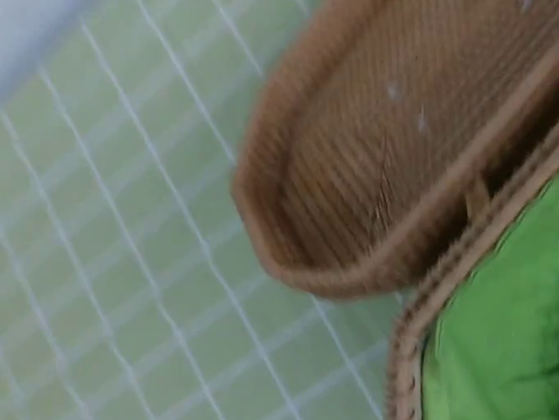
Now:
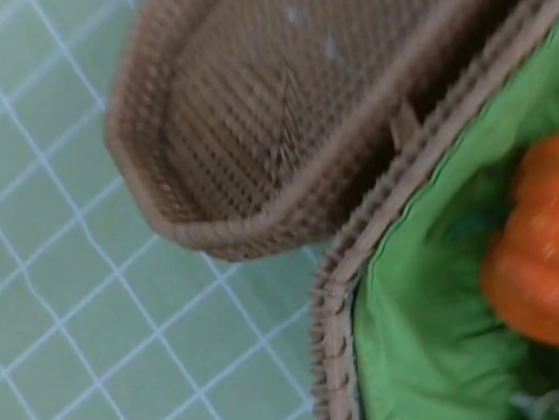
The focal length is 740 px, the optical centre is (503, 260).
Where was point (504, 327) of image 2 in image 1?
[548, 375]
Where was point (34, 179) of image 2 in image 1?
[173, 219]
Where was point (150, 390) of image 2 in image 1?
[250, 401]
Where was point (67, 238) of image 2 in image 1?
[193, 265]
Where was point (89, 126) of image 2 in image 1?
[219, 171]
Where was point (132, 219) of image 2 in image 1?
[247, 253]
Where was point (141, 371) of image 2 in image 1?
[244, 384]
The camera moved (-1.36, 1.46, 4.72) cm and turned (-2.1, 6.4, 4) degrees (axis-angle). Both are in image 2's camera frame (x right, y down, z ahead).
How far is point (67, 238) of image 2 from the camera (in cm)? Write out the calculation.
Same point in image 1: (193, 265)
Lens distortion: small
With the camera's turn undone = (193, 265) rotated by (2.1, -6.4, -4) degrees = (91, 263)
Disparity in y = 263 - 238 = 25 px
Pixels from centre = 263 - 260 = 3 px
Depth = (focal length · move down - pixels from centre · move ahead) / disparity = (740 · 1.46 - 3 · 4.72) / 25 = (1080.4 - 14.16) / 25 = 1066.24 / 25 = 42.6 cm
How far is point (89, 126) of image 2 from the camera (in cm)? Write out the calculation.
Same point in image 1: (219, 171)
Lens distortion: small
With the camera's turn undone = (219, 171) rotated by (2.1, -6.4, -4) degrees = (111, 162)
Disparity in y = 162 - 126 = 36 px
Pixels from centre = 162 - 260 = -98 px
Depth = (focal length · move down - pixels from centre · move ahead) / disparity = (740 · 1.46 - (-98) · 4.72) / 36 = (1080.4 - (-462.56)) / 36 = 1542.96 / 36 = 42.9 cm
